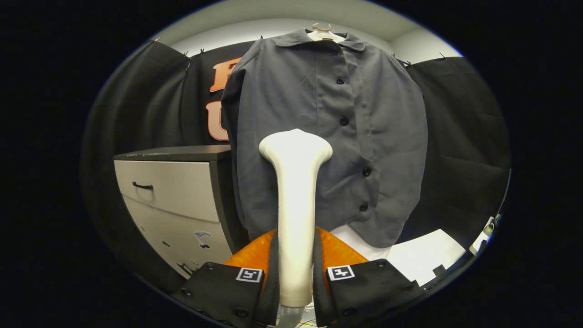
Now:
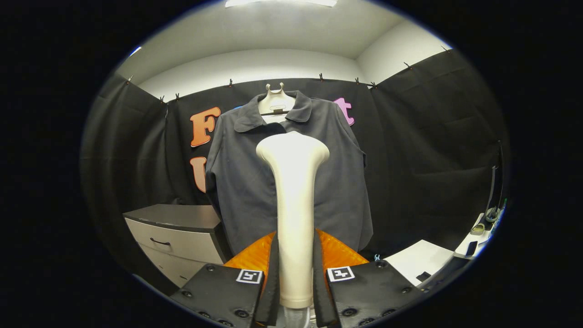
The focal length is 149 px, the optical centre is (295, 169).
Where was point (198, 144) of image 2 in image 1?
[219, 88]
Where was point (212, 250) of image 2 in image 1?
[206, 190]
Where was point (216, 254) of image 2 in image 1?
[210, 197]
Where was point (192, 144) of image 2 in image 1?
[211, 89]
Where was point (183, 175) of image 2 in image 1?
[196, 121]
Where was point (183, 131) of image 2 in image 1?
[203, 80]
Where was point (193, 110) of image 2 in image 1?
[217, 61]
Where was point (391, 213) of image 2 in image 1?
hidden
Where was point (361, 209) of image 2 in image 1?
[420, 155]
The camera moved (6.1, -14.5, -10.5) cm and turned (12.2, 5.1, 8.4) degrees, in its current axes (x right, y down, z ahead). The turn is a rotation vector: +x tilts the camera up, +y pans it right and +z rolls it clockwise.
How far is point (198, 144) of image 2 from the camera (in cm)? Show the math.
Match in image 1: (219, 88)
Lens distortion: too large to triangulate
Depth ≈ 96.1 cm
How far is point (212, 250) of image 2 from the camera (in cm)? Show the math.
Match in image 1: (206, 190)
Lens distortion: too large to triangulate
Depth ≈ 33.4 cm
